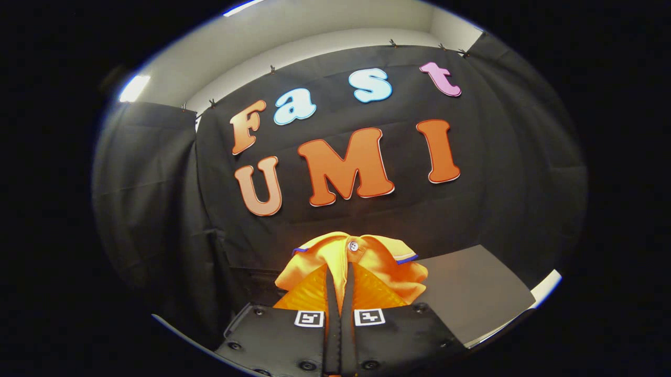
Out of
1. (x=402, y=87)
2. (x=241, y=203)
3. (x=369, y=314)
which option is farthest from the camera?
(x=241, y=203)

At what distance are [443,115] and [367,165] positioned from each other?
1.581 ft

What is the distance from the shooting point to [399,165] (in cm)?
69.8

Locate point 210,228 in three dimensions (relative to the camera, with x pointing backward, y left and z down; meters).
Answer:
(-0.850, 0.832, 0.244)

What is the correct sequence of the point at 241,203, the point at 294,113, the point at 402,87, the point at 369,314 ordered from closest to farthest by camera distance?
the point at 369,314 → the point at 402,87 → the point at 294,113 → the point at 241,203

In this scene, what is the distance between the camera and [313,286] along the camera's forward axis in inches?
4.08

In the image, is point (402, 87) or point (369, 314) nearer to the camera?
point (369, 314)

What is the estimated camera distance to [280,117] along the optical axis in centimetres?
80.5

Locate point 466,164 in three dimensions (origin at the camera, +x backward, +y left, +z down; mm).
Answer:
(-636, -589, -165)

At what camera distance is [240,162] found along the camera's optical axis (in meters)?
0.880

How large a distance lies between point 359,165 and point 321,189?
209 mm

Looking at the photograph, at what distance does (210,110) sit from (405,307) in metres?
1.642

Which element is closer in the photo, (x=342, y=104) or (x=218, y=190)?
(x=342, y=104)

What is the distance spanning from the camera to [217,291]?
739 mm

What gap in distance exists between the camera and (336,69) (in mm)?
717

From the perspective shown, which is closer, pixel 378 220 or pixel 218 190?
pixel 378 220

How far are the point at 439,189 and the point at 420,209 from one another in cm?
13.6

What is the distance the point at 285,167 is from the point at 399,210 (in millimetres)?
583

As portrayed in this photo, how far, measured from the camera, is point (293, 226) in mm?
839

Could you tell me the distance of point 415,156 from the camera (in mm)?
681

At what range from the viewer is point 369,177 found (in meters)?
0.725

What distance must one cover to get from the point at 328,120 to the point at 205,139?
37.44 inches

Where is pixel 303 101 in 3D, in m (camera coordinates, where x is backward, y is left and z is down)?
(-0.770, 0.195, -0.574)
